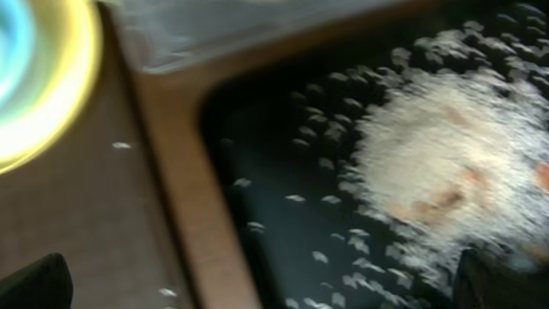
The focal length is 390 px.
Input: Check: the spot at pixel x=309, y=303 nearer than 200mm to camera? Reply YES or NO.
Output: NO
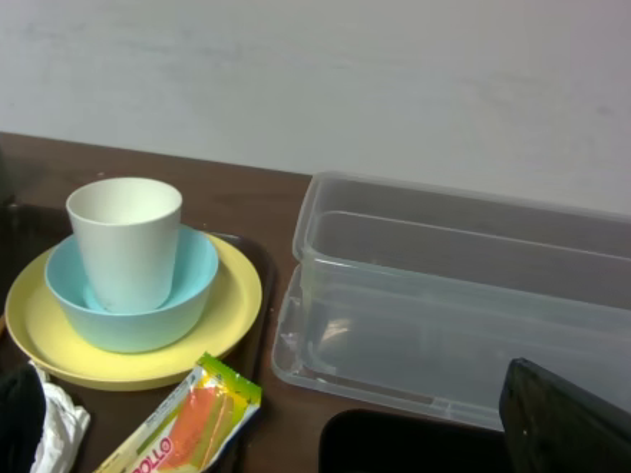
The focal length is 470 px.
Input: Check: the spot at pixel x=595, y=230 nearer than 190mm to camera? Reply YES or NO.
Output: NO
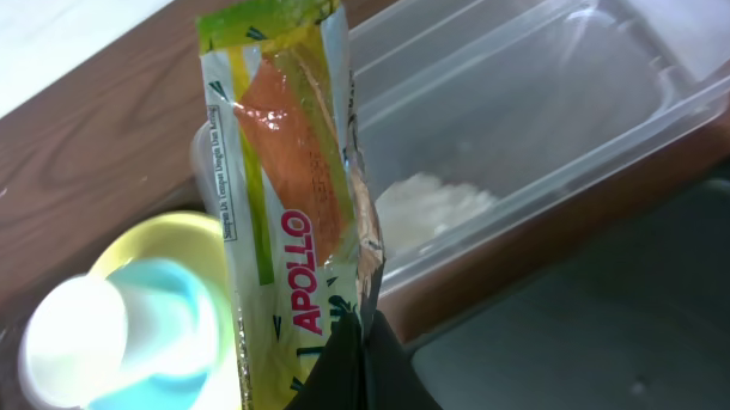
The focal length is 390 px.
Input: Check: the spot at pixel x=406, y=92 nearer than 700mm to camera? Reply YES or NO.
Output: YES
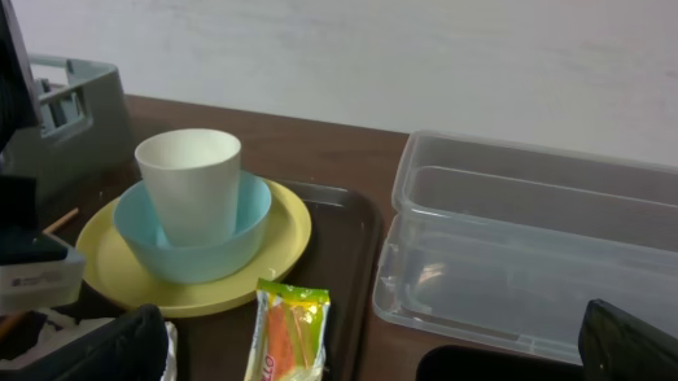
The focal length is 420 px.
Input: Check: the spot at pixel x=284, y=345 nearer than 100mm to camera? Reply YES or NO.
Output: NO
